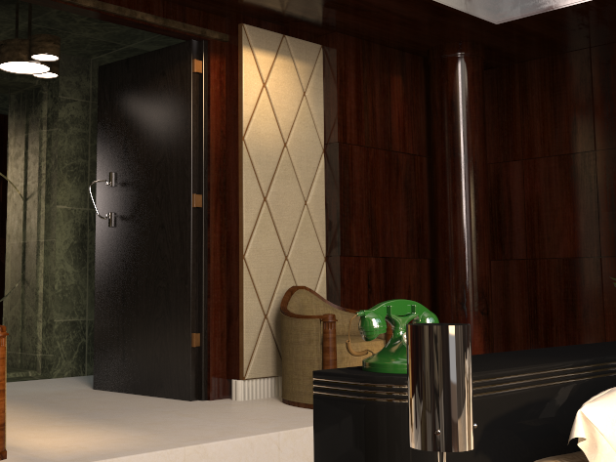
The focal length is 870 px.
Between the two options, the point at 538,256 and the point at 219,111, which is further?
the point at 538,256

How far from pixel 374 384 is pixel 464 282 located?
3.42 meters

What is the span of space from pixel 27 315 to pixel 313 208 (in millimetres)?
2045

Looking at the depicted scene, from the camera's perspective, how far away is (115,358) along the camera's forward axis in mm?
4535

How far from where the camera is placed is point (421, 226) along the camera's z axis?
16.9 ft

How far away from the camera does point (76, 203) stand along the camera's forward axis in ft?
17.6

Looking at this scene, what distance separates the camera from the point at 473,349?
15.9 feet

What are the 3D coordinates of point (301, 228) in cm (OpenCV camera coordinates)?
(-4, -2, 453)

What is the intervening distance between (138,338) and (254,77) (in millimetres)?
1461

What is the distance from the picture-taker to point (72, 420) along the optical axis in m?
3.55

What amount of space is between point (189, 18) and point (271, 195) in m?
0.98

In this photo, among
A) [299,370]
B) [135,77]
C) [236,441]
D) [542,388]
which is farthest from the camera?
[135,77]

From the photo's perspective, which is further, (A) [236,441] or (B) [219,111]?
(B) [219,111]

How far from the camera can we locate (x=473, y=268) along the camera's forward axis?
4884 mm

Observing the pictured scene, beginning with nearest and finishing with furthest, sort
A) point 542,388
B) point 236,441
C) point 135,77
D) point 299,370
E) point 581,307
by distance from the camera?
1. point 542,388
2. point 236,441
3. point 299,370
4. point 135,77
5. point 581,307

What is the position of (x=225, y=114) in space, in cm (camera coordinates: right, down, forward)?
(-42, -59, 437)

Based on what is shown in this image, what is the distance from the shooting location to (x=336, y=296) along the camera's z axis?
15.1ft

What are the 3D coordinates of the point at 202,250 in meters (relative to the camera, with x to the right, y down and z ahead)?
(-0.52, 0.10, 4.24)

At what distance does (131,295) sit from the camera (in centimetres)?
448

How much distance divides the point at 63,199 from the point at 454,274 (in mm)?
2405

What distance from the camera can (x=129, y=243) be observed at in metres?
4.51

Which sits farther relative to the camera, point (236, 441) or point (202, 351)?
point (202, 351)

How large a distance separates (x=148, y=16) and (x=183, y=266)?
4.00 ft
